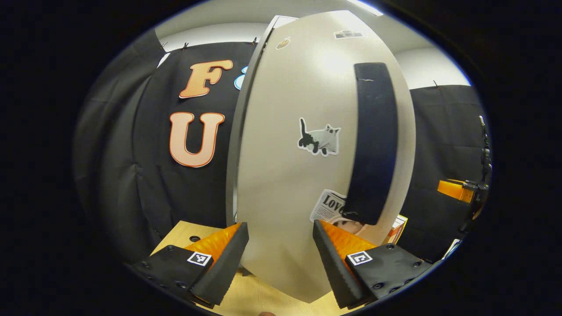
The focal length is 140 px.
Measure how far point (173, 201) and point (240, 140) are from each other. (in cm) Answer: Just about 71.8 cm.
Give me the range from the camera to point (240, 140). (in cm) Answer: Depth: 25.6 cm.
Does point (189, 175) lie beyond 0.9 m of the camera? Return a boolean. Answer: false
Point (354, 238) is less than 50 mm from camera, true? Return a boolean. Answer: false
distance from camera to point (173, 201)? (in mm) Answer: Estimated at 608 mm.
